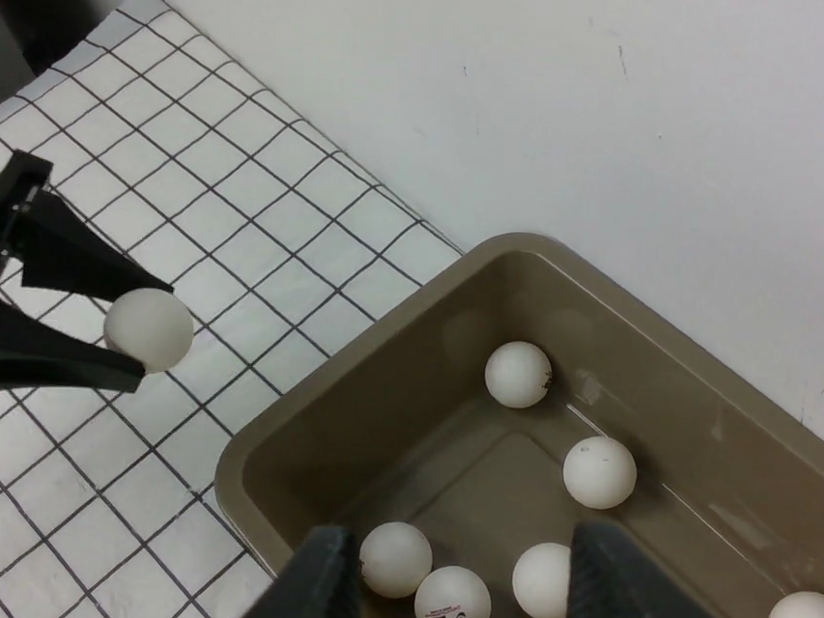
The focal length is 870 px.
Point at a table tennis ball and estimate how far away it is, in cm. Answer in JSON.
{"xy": [397, 556], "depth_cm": 46.3}
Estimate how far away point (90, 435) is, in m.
0.56
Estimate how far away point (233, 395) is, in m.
0.57
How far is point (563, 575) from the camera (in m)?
0.45
